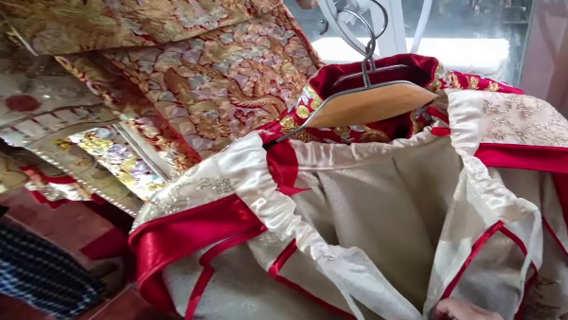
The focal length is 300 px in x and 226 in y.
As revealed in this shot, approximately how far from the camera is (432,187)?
0.378 m

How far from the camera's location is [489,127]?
264 mm

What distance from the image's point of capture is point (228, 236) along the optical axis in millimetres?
292

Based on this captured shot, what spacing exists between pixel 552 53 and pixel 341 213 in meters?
0.514

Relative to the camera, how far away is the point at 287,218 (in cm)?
26.5

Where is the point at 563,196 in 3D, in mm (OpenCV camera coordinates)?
(381, 79, 343)

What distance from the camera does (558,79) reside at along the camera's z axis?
0.423 m

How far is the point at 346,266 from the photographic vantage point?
316 mm

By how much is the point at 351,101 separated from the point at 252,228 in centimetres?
16.6

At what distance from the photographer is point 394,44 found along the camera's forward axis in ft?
0.968

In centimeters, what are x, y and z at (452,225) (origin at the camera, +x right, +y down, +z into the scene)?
(17.1, 9.5, 30.0)

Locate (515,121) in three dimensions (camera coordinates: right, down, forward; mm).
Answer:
(240, -48, 264)

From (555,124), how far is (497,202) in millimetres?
135

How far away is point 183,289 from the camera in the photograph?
1.081 ft

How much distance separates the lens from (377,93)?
247 mm
